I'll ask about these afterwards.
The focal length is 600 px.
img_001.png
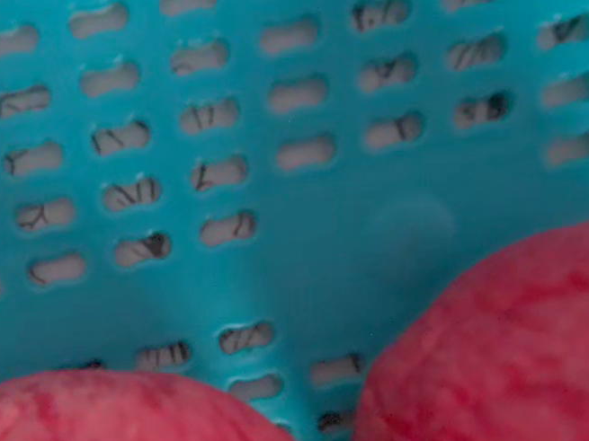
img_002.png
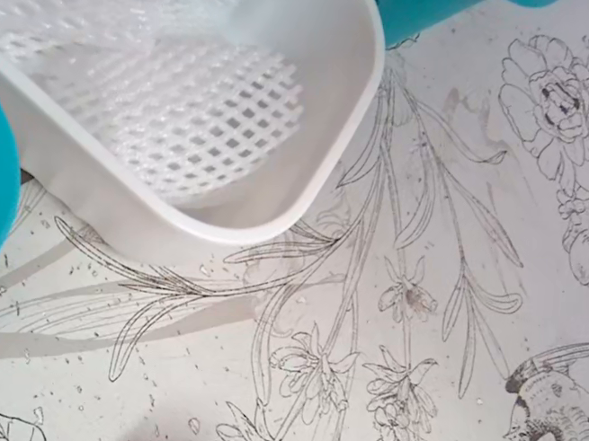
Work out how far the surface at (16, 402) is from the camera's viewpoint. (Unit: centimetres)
The z-distance from the camera to the surface at (16, 402) is 21.5cm.

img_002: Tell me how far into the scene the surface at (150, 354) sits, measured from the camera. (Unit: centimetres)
From the lens, the surface at (150, 354) is about 25.8cm away.

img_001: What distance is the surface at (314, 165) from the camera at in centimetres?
The range from the camera to the surface at (314, 165) is 11.3cm.

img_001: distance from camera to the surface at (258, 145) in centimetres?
The surface at (258, 145) lies at roughly 10.9cm from the camera.

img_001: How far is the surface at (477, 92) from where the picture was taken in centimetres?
The range from the camera to the surface at (477, 92) is 12.1cm.

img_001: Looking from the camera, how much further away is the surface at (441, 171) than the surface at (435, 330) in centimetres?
The extra depth of the surface at (441, 171) over the surface at (435, 330) is 2.6cm.

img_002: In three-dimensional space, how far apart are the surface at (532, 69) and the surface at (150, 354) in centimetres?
A straight line from the surface at (532, 69) to the surface at (150, 354) would be 35.0cm long.

